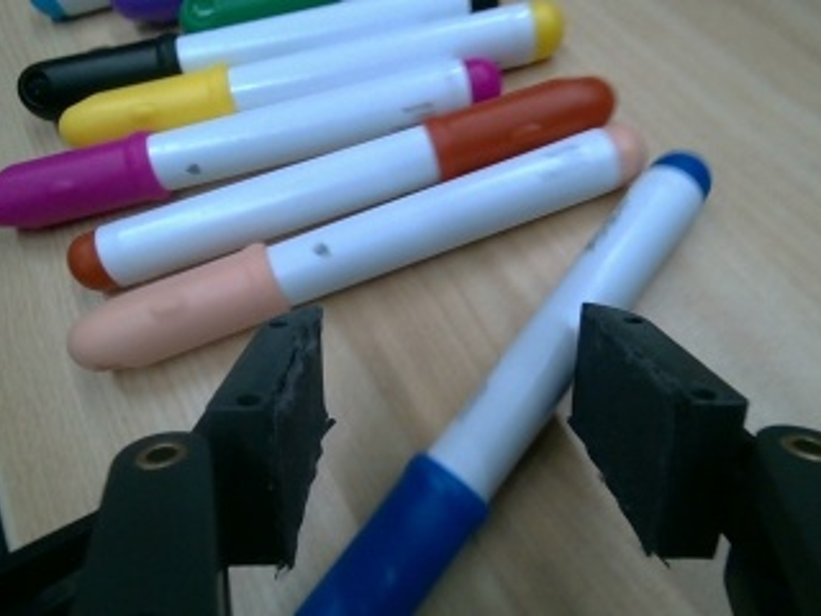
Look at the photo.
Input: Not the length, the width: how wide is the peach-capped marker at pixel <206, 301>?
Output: Around 1.5 cm, I'd say.
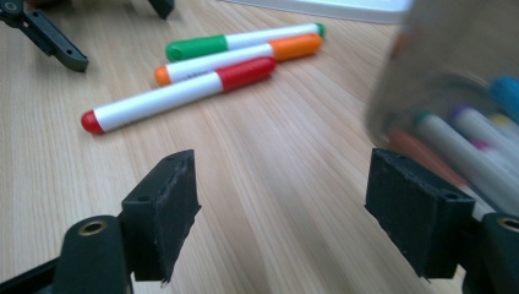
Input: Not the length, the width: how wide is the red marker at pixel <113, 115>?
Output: Around 1.5 cm, I'd say.
